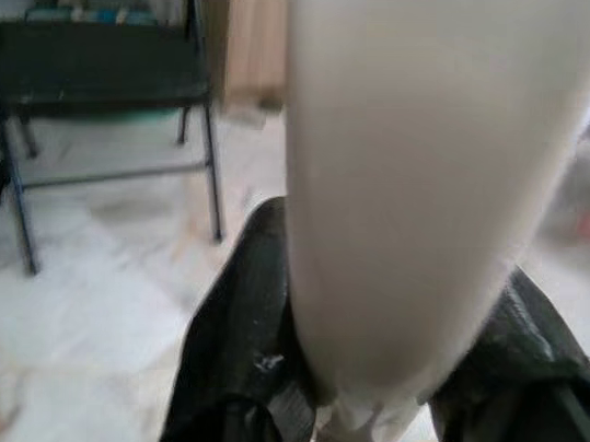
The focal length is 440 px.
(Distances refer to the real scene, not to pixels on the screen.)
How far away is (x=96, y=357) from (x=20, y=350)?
0.139 m

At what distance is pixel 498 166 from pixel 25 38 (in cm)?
101.2

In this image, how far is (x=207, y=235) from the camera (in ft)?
3.613

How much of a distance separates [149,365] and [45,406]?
181 mm

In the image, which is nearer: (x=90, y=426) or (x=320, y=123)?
(x=320, y=123)

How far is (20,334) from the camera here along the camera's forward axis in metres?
0.842

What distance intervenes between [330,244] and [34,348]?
93.9cm

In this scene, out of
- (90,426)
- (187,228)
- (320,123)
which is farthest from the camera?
(187,228)

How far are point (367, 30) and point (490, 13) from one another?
0.046 ft

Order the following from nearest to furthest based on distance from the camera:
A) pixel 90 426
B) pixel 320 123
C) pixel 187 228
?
pixel 320 123, pixel 90 426, pixel 187 228

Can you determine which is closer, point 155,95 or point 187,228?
point 155,95

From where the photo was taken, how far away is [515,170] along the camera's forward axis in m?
0.063

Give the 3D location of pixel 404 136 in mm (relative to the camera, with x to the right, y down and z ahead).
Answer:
(15, -12, 60)

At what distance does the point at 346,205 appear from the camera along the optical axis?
6.6 cm

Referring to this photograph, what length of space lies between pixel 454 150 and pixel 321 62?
2.2cm

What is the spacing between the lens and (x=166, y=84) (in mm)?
811

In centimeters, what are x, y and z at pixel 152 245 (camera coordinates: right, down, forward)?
(-33.8, 5.9, 104.7)

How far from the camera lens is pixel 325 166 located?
0.218 feet

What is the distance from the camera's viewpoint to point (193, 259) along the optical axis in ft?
3.405

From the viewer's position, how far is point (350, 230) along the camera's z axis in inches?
2.62

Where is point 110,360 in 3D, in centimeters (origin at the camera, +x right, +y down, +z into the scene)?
(-35.3, 26.6, 83.8)

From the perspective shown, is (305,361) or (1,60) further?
(1,60)

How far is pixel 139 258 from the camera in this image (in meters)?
1.013
